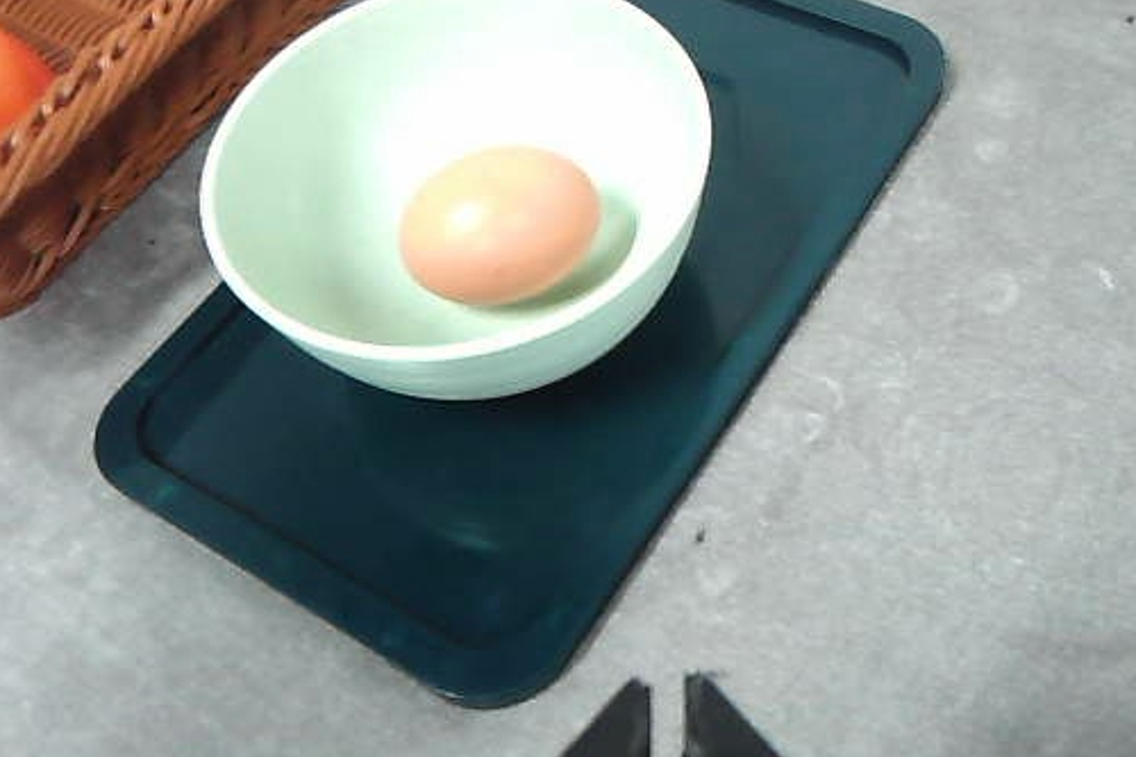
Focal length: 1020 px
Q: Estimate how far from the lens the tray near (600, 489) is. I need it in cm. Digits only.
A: 28.5
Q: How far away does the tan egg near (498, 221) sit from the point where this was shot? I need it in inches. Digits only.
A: 11.3
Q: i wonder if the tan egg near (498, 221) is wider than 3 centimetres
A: yep
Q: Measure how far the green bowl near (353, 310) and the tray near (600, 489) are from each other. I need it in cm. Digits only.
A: 8.9
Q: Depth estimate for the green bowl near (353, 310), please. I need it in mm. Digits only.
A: 295
